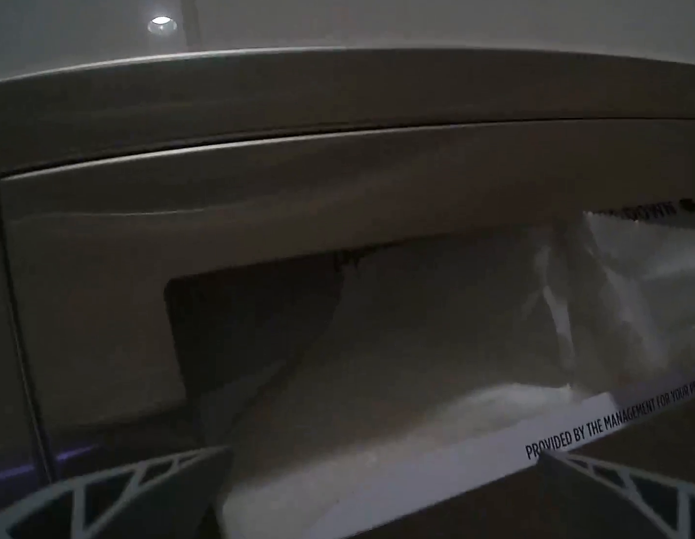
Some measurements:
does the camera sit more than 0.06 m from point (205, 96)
yep
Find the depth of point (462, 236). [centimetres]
15.4 cm
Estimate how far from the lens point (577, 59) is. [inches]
6.6 in
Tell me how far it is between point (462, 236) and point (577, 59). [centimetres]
8.1 cm
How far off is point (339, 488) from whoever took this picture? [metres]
0.141 m
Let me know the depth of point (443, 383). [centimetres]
15.4 cm
